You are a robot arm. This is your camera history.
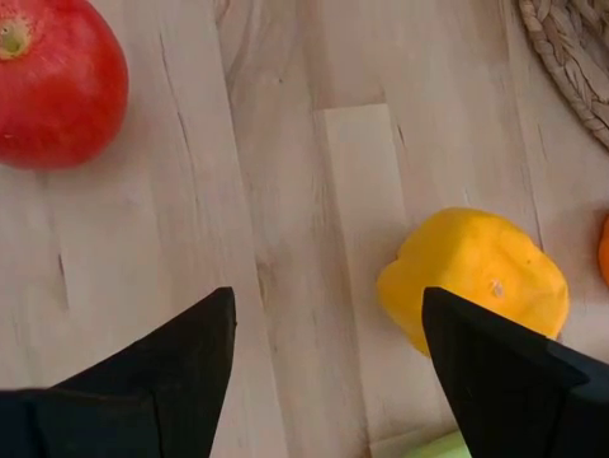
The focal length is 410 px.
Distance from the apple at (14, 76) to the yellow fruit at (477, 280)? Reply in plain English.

Approximately 18.8cm.

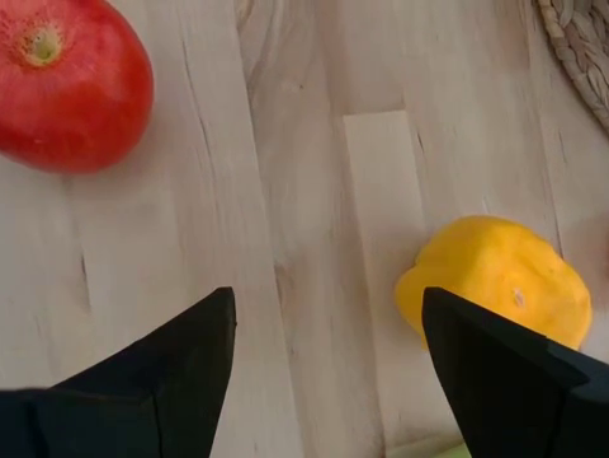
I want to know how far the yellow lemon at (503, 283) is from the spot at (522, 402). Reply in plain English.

Straight line: 11.3cm.

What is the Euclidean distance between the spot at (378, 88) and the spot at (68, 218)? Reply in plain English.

Straight line: 18.2cm.

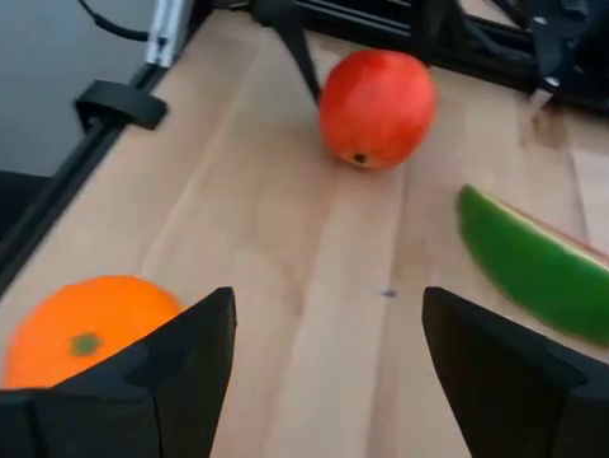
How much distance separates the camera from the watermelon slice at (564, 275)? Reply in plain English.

23.4cm or so.

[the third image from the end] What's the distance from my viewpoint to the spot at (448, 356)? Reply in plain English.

9.3cm from the camera.

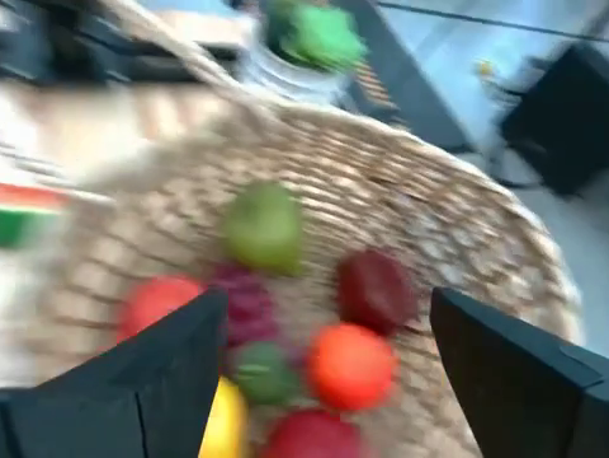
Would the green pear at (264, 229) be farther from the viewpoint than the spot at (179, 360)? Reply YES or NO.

YES.

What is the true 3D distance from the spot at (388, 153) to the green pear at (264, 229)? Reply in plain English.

Best guess: 12.7cm.

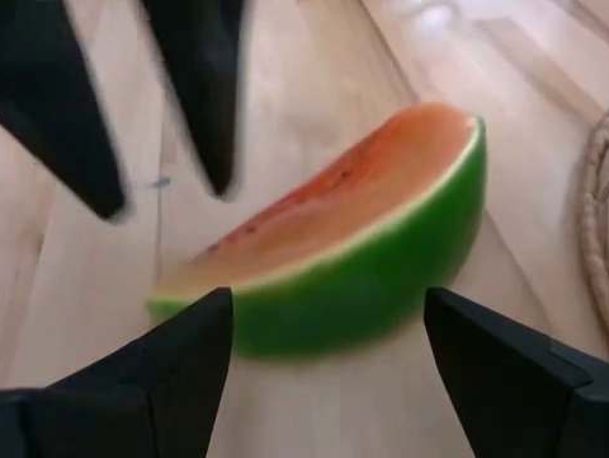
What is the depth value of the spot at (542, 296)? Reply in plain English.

I'd estimate 15.3cm.

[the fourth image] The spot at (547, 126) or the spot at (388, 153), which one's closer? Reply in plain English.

The nearer one is the spot at (388, 153).

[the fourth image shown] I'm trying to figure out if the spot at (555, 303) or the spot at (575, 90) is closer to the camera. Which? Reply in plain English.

It's the spot at (555, 303).

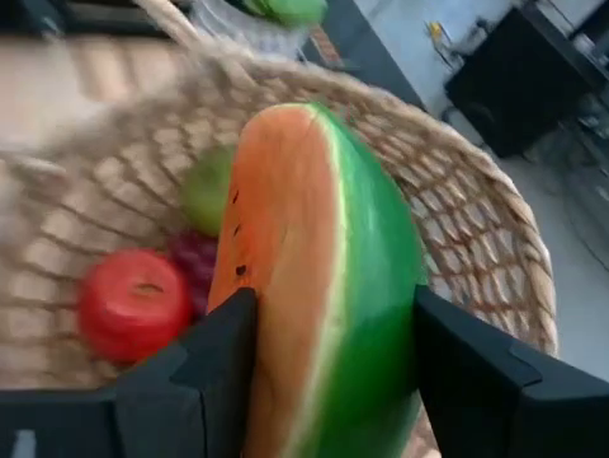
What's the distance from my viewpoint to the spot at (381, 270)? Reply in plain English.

Maybe 8.4cm.

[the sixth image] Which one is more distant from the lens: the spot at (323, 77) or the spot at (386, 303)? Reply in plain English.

The spot at (323, 77) lies farther out.

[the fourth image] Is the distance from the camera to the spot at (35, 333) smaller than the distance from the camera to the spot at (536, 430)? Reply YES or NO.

NO.

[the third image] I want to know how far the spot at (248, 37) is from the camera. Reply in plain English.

Approximately 36.3cm.

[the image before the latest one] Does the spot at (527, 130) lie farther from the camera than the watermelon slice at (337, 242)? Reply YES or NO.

YES.

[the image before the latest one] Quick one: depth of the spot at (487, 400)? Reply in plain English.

The camera is 7.9cm from the spot at (487, 400).

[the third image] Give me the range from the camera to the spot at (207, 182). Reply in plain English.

Roughly 26.8cm from the viewpoint.

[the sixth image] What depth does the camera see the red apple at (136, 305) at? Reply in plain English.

The camera is 26.0cm from the red apple at (136, 305).

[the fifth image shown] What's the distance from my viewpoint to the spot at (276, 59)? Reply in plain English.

Looks like 25.1cm.

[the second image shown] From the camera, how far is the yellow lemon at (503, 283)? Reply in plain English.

Approximately 17.2cm.

